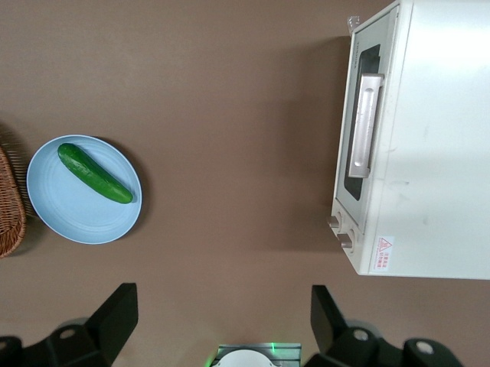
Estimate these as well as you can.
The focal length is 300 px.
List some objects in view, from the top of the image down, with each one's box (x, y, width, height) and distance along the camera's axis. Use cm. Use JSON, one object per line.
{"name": "white toaster oven", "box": [329, 0, 161, 279], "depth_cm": 38.4}
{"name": "light blue plate", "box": [27, 135, 115, 110], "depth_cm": 60.2}
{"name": "green cucumber", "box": [57, 143, 76, 61], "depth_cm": 54.1}
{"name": "brown wicker basket", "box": [0, 148, 27, 110], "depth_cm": 60.8}

